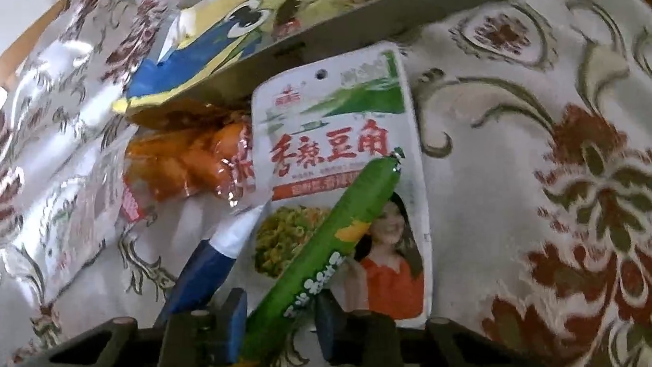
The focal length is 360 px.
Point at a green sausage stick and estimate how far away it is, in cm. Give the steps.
Position in the image: (367, 194)
Opposite edges: (294, 257), (327, 282)
Span in pixels = sqrt((327 - 294)^2 + (282 - 257)^2) = 41 px
Physical span: about 1.7 cm
Depth = focal length * physical span / span in pixels = 360 * 1.7 / 41 = 14.9 cm
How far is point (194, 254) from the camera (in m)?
0.182
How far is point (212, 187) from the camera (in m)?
0.225
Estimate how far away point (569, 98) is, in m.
0.124
